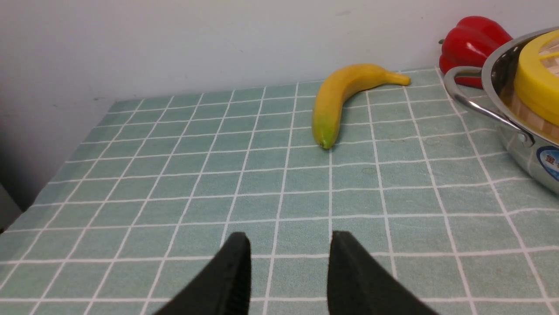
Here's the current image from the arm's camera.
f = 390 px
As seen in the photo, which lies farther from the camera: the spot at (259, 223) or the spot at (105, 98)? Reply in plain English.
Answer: For the spot at (259, 223) versus the spot at (105, 98), the deeper object is the spot at (105, 98).
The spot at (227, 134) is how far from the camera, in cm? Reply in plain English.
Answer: The distance between the lens and the spot at (227, 134) is 48.2 cm.
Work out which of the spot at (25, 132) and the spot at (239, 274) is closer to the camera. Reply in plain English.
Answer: Comparing how far the spot at (25, 132) and the spot at (239, 274) are from the camera, the nearer is the spot at (239, 274).
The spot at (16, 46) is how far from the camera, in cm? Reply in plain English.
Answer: Relative to the camera, the spot at (16, 46) sits at a depth of 55.5 cm.
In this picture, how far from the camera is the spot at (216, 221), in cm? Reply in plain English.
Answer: The image puts the spot at (216, 221) at a depth of 36.5 cm.
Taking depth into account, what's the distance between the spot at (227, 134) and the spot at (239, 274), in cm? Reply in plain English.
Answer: Straight-line distance, the spot at (227, 134) to the spot at (239, 274): 39.8 cm.
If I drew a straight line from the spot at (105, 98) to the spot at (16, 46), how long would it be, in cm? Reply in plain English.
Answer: The straight-line distance between the spot at (105, 98) and the spot at (16, 46) is 13.2 cm.
